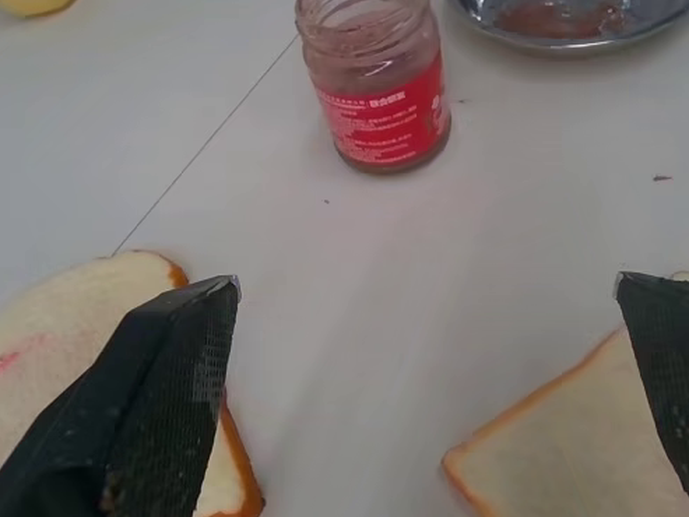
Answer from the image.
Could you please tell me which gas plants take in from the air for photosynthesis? Carbon dioxide
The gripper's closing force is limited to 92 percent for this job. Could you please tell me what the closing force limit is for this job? 92 percent
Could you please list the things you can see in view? There are two pieces of sliced bread, an open glass jar with a red label, part of a shiny metal dish, a bit of something yellow and two dark gripper fingers.
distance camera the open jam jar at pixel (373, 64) 20.7 cm, roughly.
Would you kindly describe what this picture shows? A gripper with two dark fingers is held over a pale surface with food items on it, seen from above.
